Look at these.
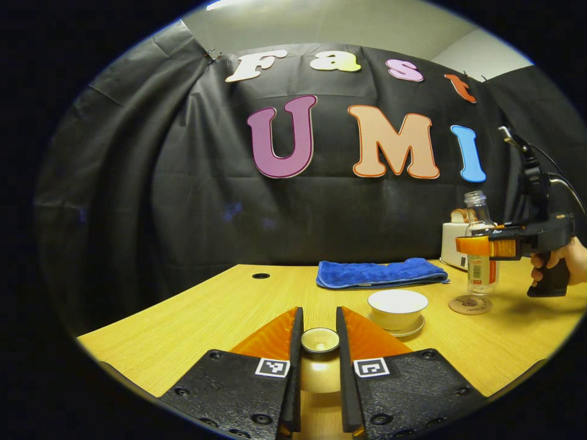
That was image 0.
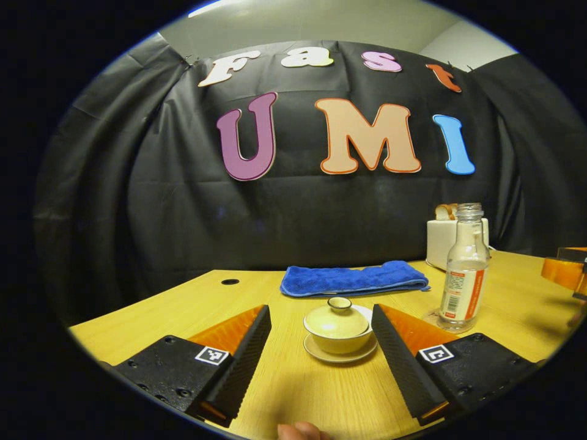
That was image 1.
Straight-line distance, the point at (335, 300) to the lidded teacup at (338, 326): 0.04 m.
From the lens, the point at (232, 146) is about 0.61 m away.
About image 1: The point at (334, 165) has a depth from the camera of 0.57 m.
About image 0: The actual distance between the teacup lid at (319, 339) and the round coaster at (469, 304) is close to 0.33 m.
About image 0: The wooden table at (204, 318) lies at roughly 0.27 m from the camera.
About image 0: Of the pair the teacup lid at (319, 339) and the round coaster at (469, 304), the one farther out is the round coaster.
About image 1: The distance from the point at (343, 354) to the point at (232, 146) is 0.69 m.
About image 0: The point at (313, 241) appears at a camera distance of 0.66 m.
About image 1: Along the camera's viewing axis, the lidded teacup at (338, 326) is 0.17 m out.
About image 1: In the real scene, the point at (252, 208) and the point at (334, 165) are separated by 0.31 m, point to point.
